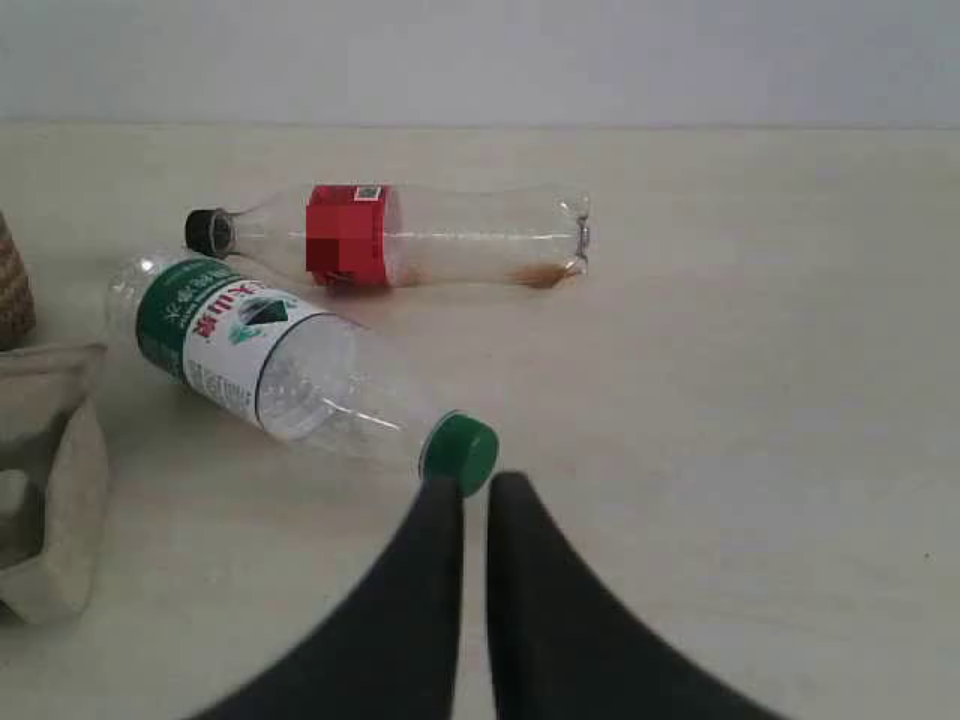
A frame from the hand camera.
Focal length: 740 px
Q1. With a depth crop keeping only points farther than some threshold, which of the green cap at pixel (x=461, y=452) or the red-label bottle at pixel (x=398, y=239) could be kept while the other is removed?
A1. The red-label bottle

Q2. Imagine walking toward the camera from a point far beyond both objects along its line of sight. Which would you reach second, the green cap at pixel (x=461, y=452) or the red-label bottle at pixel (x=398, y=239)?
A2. The green cap

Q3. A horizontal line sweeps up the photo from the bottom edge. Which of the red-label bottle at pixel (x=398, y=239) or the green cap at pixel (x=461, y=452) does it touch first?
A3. The green cap

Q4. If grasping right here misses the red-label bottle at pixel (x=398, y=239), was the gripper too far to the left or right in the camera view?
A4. Right

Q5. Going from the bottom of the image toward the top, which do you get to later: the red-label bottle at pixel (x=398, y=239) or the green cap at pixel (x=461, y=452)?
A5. The red-label bottle

